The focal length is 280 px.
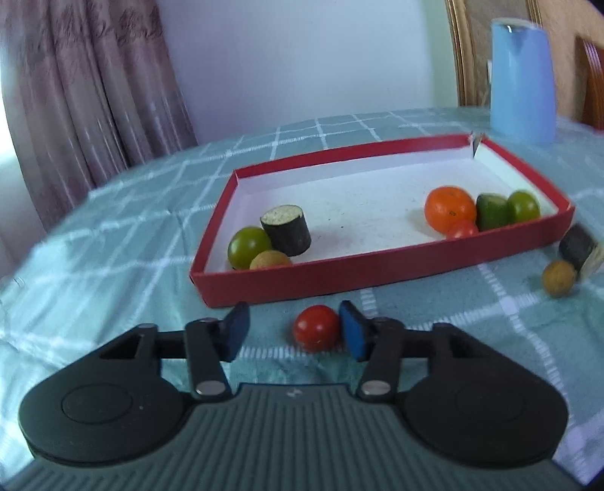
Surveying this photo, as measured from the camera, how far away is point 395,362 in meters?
0.070

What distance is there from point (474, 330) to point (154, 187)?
50.6cm

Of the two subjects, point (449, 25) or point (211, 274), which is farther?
point (449, 25)

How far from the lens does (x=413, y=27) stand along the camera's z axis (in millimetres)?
766

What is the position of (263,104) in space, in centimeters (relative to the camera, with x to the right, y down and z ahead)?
(-13.9, -59.0, 112.4)

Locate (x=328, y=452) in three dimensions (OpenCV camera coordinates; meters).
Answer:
(0.007, 0.041, 0.043)

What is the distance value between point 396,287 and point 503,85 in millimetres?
474

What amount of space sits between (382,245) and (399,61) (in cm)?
101.0

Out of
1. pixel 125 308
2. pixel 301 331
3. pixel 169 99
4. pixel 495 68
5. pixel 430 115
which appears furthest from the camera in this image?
pixel 169 99

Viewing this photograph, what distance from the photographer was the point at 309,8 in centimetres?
82.4

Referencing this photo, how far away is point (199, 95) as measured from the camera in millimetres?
1159

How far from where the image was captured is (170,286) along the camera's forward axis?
0.724ft

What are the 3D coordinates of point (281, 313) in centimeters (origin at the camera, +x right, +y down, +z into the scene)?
(-0.9, 4.7, 17.7)

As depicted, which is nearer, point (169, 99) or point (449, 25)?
point (449, 25)

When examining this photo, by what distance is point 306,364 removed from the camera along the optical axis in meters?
0.142

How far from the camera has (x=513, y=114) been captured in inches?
13.98

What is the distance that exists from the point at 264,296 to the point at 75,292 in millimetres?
235

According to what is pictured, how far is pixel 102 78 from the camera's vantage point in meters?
0.749

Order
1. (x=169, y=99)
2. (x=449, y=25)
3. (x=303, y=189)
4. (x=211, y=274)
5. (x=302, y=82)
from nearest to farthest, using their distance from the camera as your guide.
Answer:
(x=211, y=274), (x=303, y=189), (x=449, y=25), (x=302, y=82), (x=169, y=99)

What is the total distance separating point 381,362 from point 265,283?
0.354ft

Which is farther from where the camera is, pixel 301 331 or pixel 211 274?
pixel 211 274

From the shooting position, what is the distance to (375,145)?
0.312 metres
